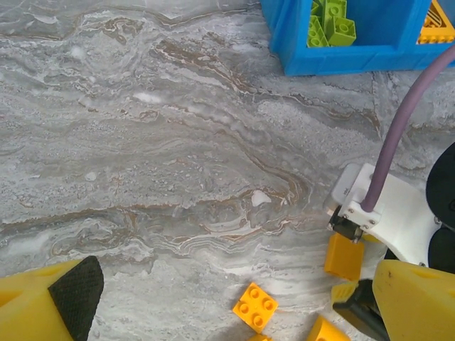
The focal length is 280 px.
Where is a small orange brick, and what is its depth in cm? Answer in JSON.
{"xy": [254, 307], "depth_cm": 25.3}
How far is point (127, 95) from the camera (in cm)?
33.3
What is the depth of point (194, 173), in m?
0.307
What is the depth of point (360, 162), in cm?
34.4
